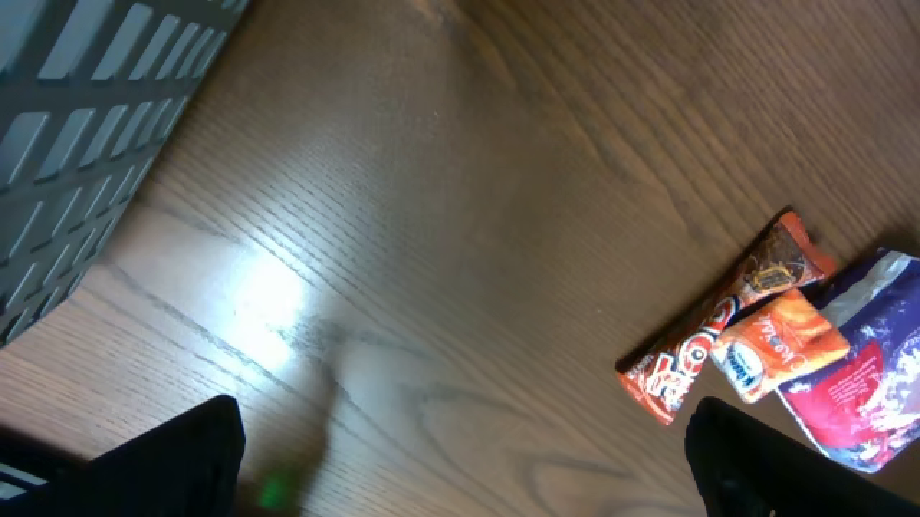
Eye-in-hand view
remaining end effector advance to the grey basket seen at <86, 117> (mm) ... 80
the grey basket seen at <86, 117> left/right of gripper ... left
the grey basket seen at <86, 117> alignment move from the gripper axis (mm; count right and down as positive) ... (-118, -48)
